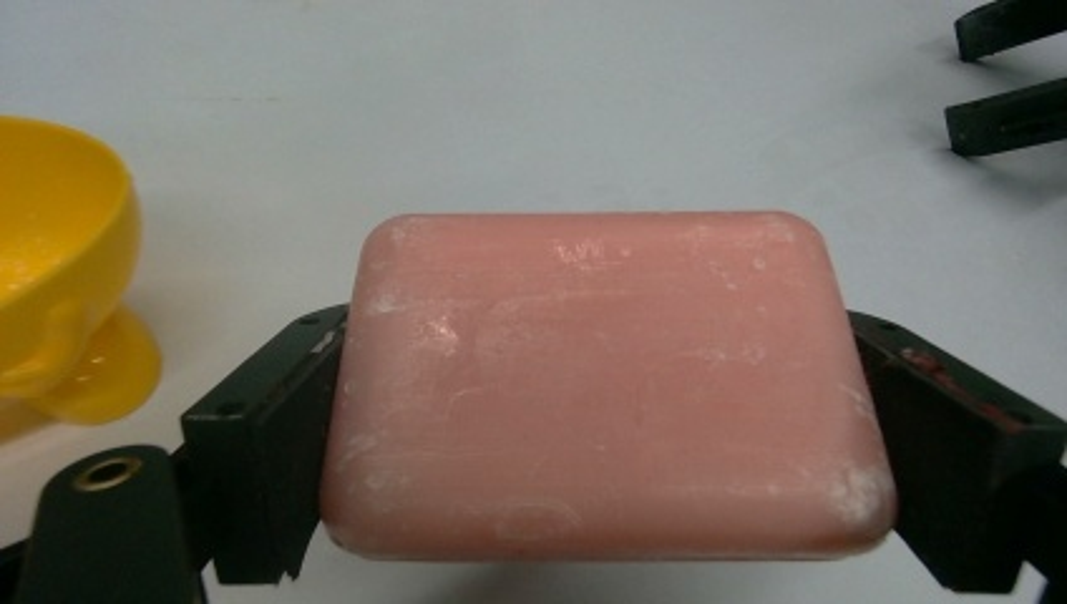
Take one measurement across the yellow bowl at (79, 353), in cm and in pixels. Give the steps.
True size ≈ 7.3 cm
Edges: (80, 134), (80, 421)
Apparent size = 421 − 134 = 287 px
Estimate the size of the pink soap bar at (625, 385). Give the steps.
True size ≈ 7.1 cm
Edges: (338, 385), (864, 385)
Apparent size = 864 − 338 = 526 px
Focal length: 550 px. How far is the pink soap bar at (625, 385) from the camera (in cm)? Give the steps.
Distance = focal length × true size / apparent size = 550 × 7.1 / 526 = 7.4 cm
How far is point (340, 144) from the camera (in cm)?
20.9
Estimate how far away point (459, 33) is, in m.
0.255
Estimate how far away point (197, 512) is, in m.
0.064
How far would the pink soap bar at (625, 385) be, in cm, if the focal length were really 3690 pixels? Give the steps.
Distance = focal length × true size / apparent size = 3690 × 7.1 / 526 = 49.8 cm
